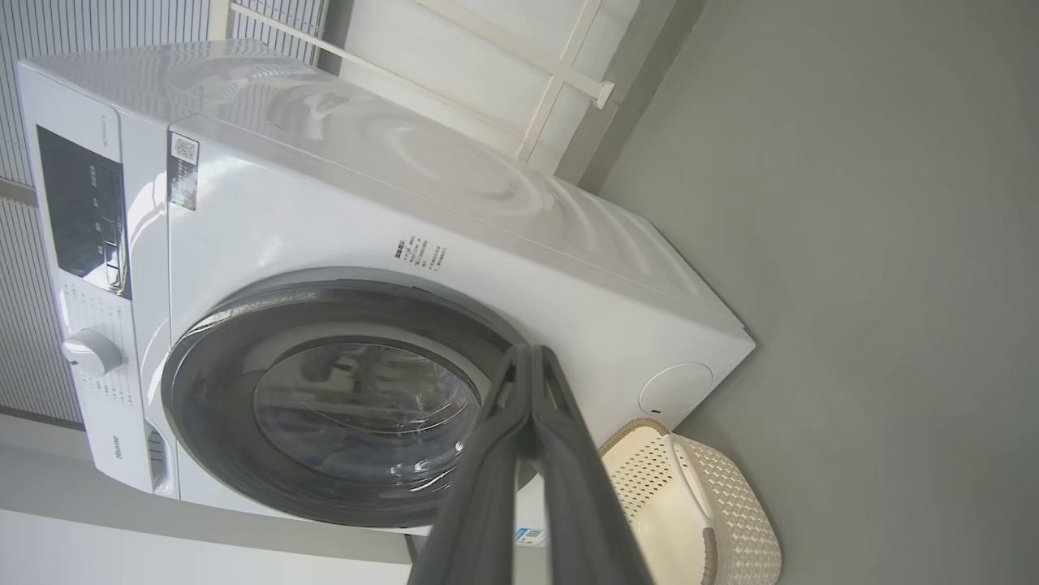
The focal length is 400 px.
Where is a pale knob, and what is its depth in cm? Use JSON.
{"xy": [92, 353], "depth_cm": 43.4}
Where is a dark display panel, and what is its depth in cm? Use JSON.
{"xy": [81, 212], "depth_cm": 36.4}
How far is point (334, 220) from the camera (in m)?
0.383
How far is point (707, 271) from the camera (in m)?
0.696
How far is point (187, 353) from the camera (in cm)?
39.7
